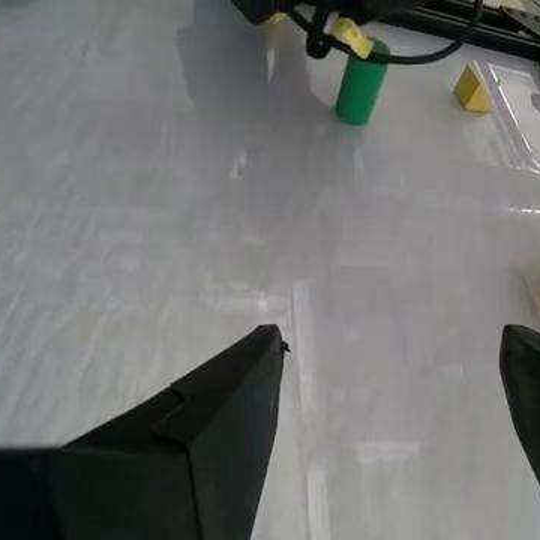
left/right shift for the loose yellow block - 11.3cm right
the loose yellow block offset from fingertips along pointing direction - 39.6cm
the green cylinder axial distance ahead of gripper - 31.2cm
